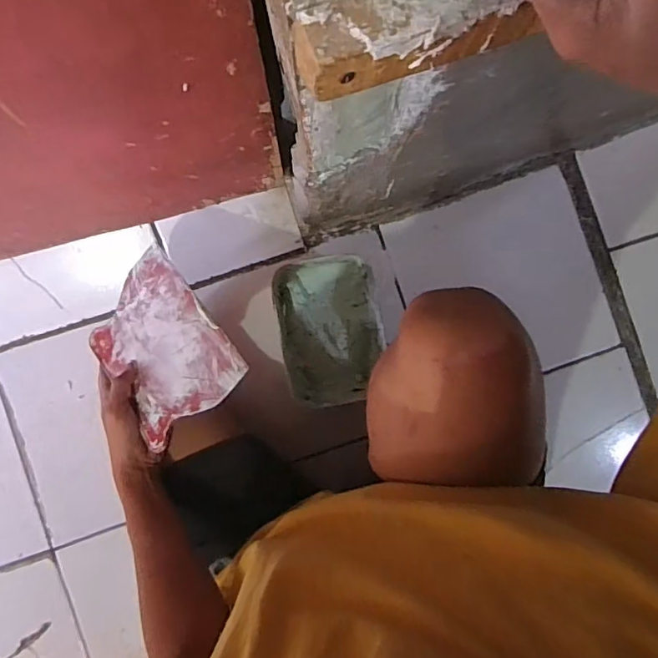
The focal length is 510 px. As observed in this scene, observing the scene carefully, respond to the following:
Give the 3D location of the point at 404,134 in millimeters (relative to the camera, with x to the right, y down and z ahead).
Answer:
(68, -175, 457)

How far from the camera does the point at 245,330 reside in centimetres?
74.7

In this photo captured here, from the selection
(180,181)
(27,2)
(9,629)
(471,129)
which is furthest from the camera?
(9,629)

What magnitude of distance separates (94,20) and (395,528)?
1.221ft

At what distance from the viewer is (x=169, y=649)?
459mm

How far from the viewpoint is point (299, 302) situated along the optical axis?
0.72 m

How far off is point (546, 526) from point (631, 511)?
0.05 metres

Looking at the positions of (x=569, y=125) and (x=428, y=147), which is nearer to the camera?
(x=428, y=147)

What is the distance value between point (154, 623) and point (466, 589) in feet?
1.08

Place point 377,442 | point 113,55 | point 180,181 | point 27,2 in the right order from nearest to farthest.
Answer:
point 27,2 < point 113,55 < point 377,442 < point 180,181

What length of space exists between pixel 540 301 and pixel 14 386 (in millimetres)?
797

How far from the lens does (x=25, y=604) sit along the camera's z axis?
0.73 m

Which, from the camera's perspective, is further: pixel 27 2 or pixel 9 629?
pixel 9 629

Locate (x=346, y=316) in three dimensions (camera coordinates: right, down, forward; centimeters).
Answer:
(2.6, -1.7, 72.1)

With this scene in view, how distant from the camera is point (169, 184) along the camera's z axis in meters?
0.56

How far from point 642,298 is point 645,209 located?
130 millimetres

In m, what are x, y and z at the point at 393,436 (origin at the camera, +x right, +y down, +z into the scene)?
(0.052, 0.087, 0.408)

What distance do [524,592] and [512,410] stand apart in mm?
130

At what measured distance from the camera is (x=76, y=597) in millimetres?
732

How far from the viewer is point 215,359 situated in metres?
0.51

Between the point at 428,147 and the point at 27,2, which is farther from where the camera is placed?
the point at 428,147

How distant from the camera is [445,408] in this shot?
36.0 cm

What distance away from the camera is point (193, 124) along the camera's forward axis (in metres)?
0.45
